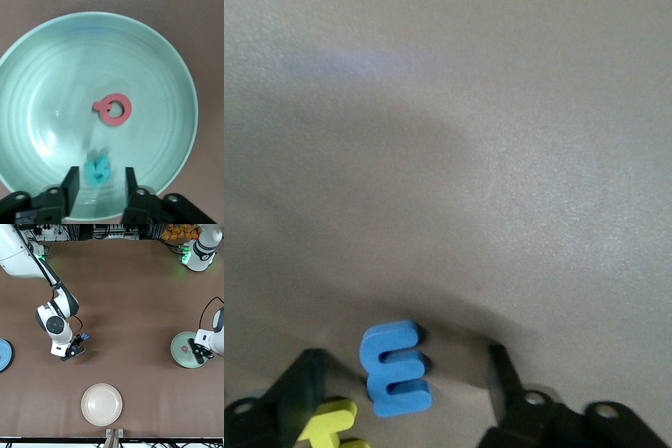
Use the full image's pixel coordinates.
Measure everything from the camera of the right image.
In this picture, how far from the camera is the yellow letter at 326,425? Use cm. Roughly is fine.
Estimated at 14 cm.
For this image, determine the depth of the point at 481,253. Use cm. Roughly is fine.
14 cm, roughly.
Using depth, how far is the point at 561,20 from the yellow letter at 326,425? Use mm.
Around 180 mm.
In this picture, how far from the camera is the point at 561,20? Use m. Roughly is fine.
That's 0.13 m.
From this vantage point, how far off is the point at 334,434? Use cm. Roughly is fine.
Its depth is about 15 cm.
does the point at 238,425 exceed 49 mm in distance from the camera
Yes.
